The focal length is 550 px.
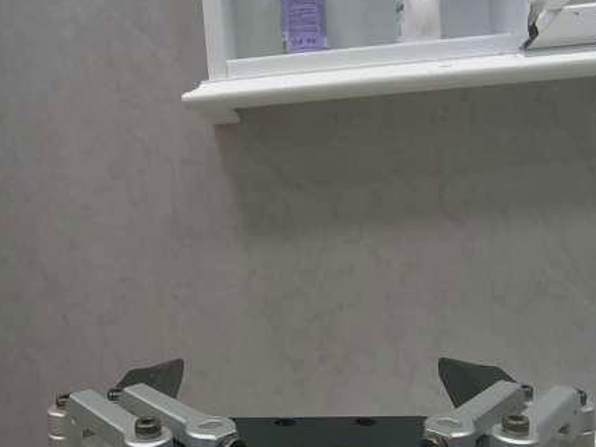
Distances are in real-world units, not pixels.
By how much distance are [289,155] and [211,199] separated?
99mm

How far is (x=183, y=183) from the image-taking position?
2.020 feet

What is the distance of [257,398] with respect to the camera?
0.622 m

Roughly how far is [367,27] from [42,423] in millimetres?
590

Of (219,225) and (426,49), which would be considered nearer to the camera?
(426,49)

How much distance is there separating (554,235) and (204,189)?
38.1 cm

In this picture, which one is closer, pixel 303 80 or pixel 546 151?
pixel 303 80

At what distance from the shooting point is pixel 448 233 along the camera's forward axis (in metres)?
0.597

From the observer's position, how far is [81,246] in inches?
24.70

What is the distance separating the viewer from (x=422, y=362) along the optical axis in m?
0.606

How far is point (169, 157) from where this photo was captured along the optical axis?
616 mm

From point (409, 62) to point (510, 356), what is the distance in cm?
33.4

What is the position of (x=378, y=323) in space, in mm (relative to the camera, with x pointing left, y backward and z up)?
(-89, -607, -110)

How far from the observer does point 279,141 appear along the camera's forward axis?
0.605 meters

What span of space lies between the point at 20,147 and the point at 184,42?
0.737 feet

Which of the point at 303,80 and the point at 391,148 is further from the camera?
the point at 391,148

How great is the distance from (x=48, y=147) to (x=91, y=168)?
0.184 ft

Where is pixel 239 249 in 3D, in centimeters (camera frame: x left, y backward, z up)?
(6.6, -61.4, -2.9)

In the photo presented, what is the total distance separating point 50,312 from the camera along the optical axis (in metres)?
0.632

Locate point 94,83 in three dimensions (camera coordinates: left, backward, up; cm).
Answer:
(22.9, -61.8, 15.7)

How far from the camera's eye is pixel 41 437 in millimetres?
643
